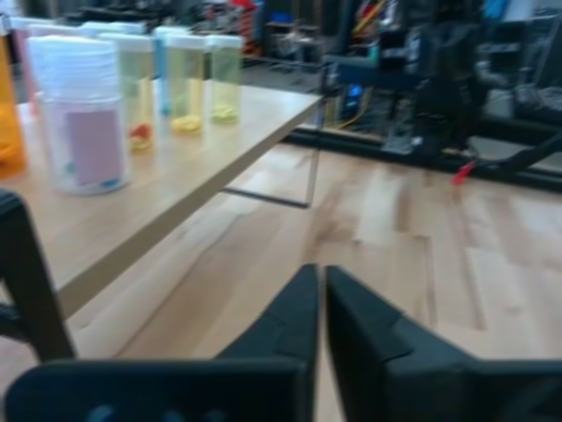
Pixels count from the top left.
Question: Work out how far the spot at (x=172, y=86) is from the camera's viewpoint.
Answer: 0.289 m

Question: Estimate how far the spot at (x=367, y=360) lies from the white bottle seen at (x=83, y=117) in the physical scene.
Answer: 0.169 m

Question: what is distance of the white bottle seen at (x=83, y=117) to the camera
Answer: 0.177 m

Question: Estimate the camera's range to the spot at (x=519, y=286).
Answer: 0.444 m

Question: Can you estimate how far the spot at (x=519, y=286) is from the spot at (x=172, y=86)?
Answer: 0.439 m

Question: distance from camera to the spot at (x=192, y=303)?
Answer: 0.364 m

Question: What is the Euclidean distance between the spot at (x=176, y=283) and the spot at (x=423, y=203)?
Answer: 0.410 m

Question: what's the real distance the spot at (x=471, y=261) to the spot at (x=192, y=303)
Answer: 0.350 m

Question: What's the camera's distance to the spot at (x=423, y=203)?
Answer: 0.606 m

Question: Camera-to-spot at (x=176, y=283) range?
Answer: 0.387 m

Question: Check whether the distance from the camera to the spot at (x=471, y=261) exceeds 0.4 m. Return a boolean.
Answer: True

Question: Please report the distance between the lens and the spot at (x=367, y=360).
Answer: 0.065 m

